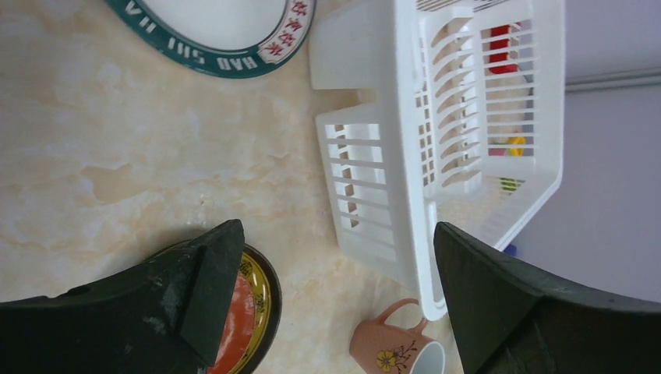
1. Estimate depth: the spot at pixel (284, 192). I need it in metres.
0.356 metres
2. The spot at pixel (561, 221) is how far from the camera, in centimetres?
76.8 centimetres
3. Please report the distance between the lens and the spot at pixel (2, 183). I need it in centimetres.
20.9 centimetres
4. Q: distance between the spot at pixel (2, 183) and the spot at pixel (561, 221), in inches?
36.3 inches
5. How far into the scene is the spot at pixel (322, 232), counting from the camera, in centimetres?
39.8 centimetres
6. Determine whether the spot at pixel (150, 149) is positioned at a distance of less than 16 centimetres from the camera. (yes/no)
no
